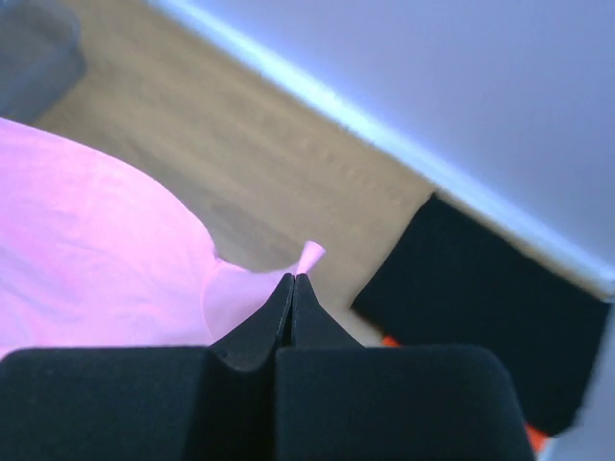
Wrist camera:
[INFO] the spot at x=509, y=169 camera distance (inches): 21.2
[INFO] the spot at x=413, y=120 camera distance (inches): 22.9
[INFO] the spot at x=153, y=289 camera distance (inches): 12.9
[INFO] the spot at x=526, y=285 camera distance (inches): 19.8
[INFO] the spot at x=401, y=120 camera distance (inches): 23.6
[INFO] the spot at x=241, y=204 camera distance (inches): 22.2
